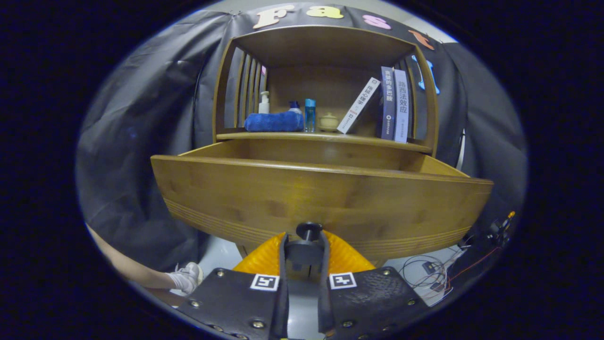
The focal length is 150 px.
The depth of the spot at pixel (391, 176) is 12 centimeters.
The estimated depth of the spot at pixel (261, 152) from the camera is 46 centimeters.
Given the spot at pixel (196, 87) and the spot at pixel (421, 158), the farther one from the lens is the spot at pixel (196, 87).
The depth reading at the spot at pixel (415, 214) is 13 centimeters.
